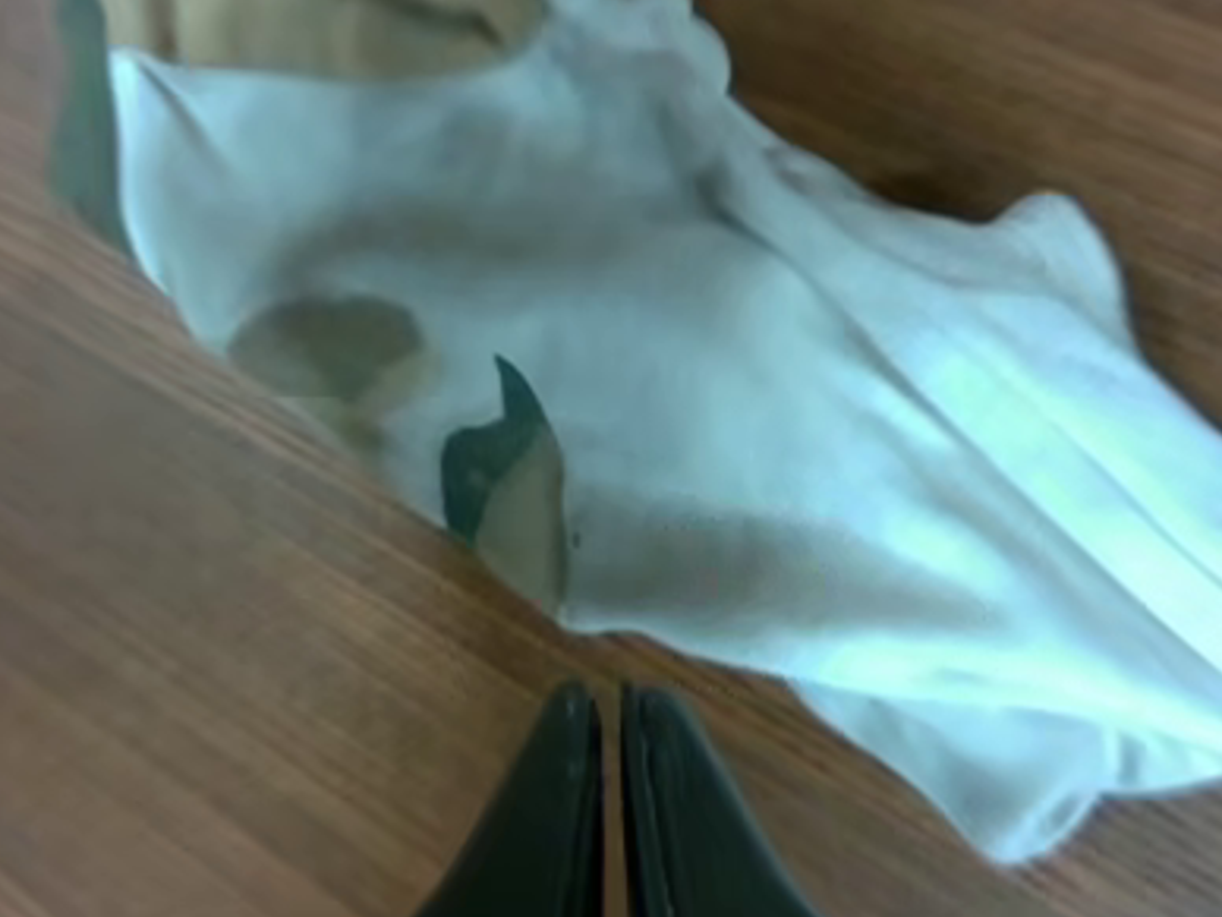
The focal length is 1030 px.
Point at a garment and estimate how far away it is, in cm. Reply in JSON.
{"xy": [773, 408], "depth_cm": 18.3}
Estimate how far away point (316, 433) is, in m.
0.224
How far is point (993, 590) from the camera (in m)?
0.171
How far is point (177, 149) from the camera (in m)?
0.219
